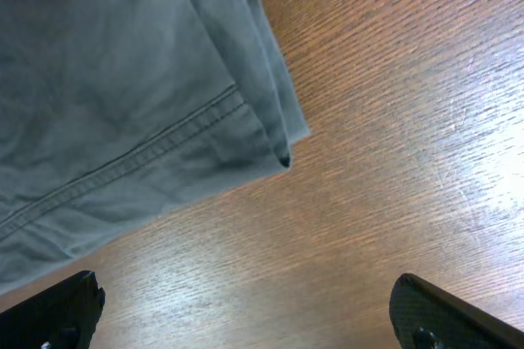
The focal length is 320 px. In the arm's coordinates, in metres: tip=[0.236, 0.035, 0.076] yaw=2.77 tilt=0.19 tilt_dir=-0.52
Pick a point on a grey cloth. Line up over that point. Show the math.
Grey cloth: pixel (119, 110)
Going straight down, the gripper lands at: (276, 174)
Gap right in the picture: about -0.079 m
Gap up in the picture: about 0.036 m
Picture right, in the arm's axes = (cos(yaw), sin(yaw)) = (cos(2.77), sin(2.77)) = (-0.932, 0.363)
Picture up, in the arm's axes = (-sin(yaw), cos(yaw)) = (-0.363, -0.932)
Move = gap right * picture right + gap up * picture up = -0.079 * (-0.932, 0.363) + 0.036 * (-0.363, -0.932) = (0.061, -0.062) m
Target = tip + move = (0.236, 0.035) + (0.061, -0.062) = (0.297, -0.027) m
Distance to move = sqrt(0.061^2 + (-0.062)^2) = 0.087 m
Already lined up (within 0.02 m)? 0.087 >= 0.02, so no
